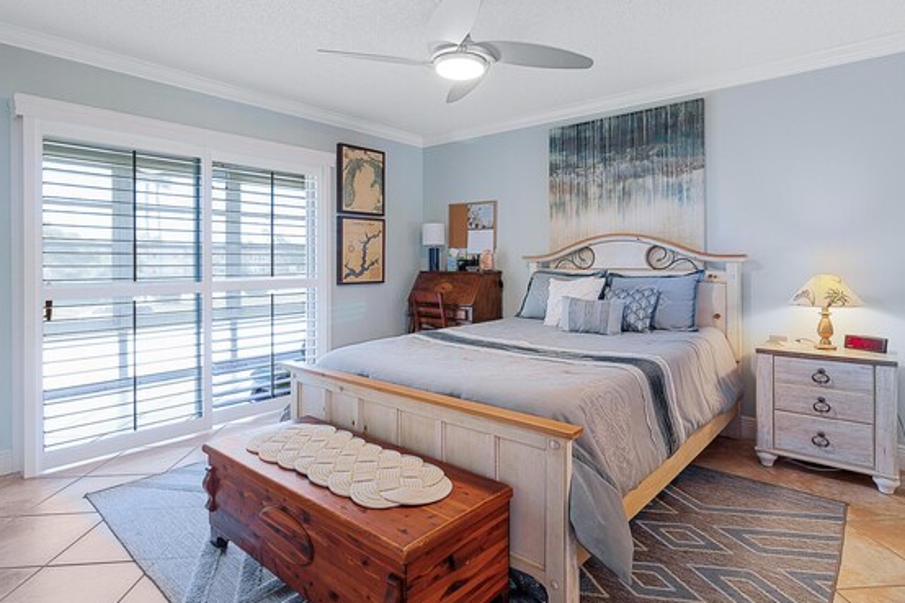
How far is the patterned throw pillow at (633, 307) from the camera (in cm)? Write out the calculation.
Endpoints: (605, 297), (659, 297)
True span: about 35.2 cm
Apparent span = 659 - 605 = 54 px
Focal length: about 510 px
Depth = focal length * true span / apparent span = 510 * 35.2 / 54 = 332.4 cm
